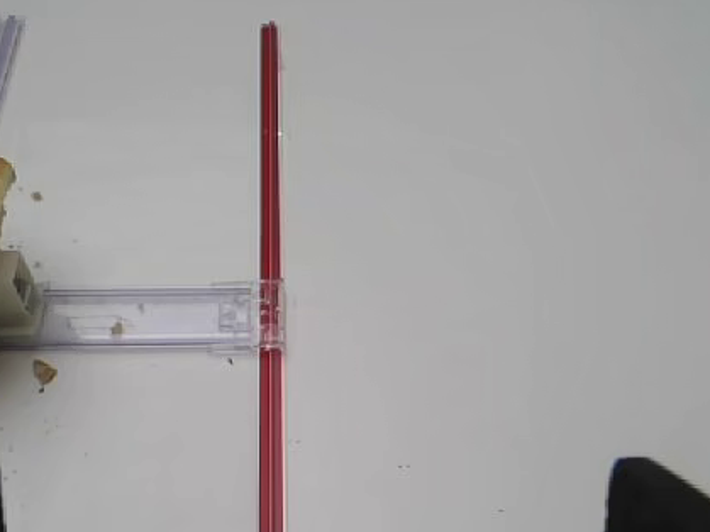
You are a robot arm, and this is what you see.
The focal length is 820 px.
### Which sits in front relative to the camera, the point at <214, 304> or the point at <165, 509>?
The point at <165, 509>, it seems.

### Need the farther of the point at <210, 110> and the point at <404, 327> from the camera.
The point at <210, 110> is deeper.

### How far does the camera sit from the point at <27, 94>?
I'd estimate 43.3 cm.

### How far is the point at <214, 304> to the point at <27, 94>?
17.2 cm

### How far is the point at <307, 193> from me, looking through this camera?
That's 40.3 cm.

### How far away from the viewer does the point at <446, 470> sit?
Close to 32.1 cm.

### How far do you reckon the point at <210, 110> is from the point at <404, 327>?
Approximately 16.4 cm.

